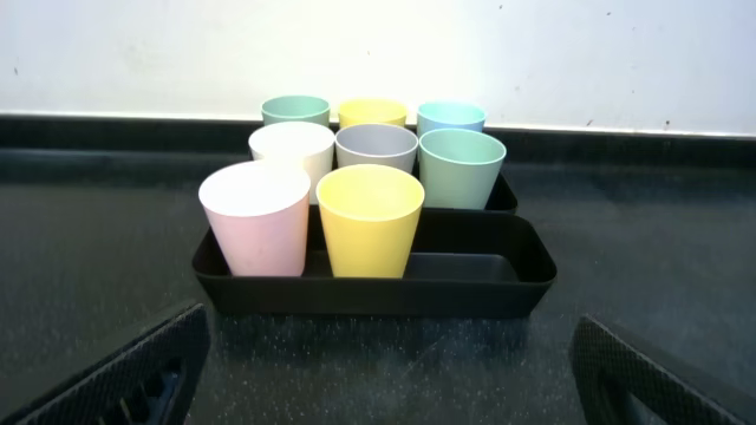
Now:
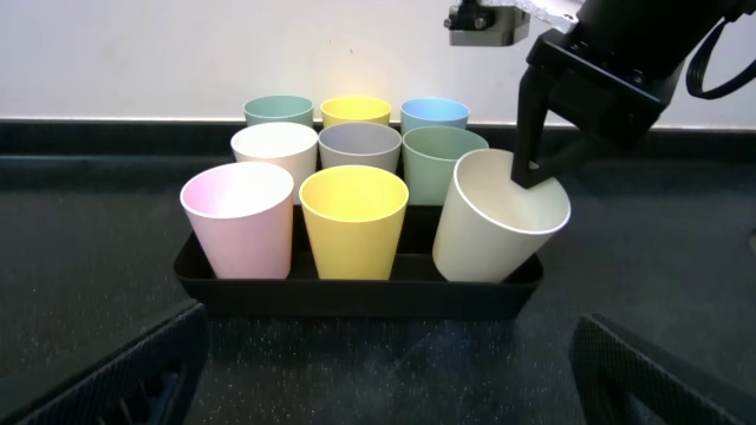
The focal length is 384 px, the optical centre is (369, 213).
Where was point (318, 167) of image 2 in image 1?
[334, 166]
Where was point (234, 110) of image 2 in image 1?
[251, 109]
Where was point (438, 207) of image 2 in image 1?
[452, 209]
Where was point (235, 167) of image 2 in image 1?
[252, 165]
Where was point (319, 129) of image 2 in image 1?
[336, 129]
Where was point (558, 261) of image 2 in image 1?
[573, 266]
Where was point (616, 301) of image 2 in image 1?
[633, 309]
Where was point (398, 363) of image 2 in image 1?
[412, 365]
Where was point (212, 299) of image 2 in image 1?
[227, 296]
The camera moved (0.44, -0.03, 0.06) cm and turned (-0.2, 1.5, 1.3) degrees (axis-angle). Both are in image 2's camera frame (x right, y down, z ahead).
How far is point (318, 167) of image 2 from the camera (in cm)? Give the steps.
Same point in image 1: (334, 166)
Lens distortion: small
Without the rotation = (334, 166) rotated by (0.2, -1.5, -1.3) degrees = (323, 165)
Parallax in x = 323 - 318 = 5 px, too small to triangulate
Depth by eye ≈ 36.1 cm
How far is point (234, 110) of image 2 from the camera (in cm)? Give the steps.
Same point in image 1: (251, 109)
Lens distortion: small
Without the rotation = (251, 109) rotated by (0.2, -1.5, -1.3) degrees = (237, 110)
Parallax in x = 237 - 234 = 3 px, too small to triangulate
Depth by eye ≈ 46.7 cm
